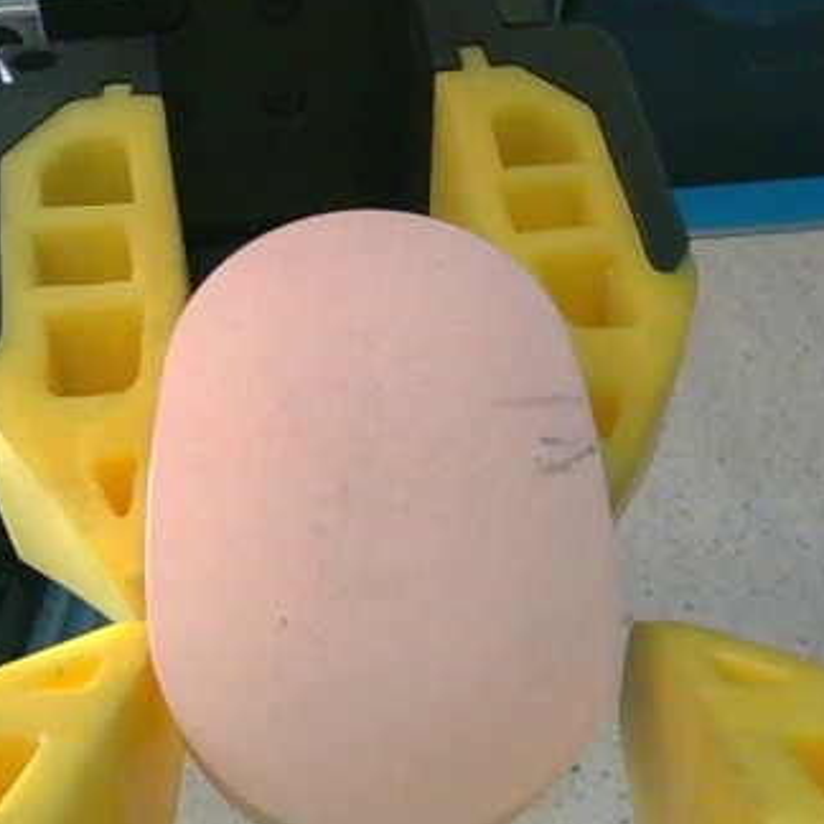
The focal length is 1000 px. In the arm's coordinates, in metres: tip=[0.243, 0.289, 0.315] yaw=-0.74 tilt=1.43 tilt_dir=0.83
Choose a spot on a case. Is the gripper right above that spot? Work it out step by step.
Case: pixel (385, 550)
Spot straight below the gripper: (407, 674)
Error right in the picture ≈ -0.001 m
Error up in the picture ≈ -0.001 m
Picture right, in the arm's axes = (cos(yaw), sin(yaw)) = (cos(-0.74), sin(-0.74)) = (0.738, -0.674)
Picture up, in the arm's axes = (-sin(yaw), cos(yaw)) = (0.674, 0.738)
Move = error right × picture right + error up × picture up = -0.001 × (0.738, -0.674) + (-0.001) × (0.674, 0.738) = (-0.001, 0.000) m
Target = tip + move = (0.243, 0.289) + (-0.001, 0.000) = (0.242, 0.289) m
Distance to move = √((-0.001)² + 0.000²) = 0.001 m
Lined up (within 0.02 m)? 0.001 < 0.02, so yes
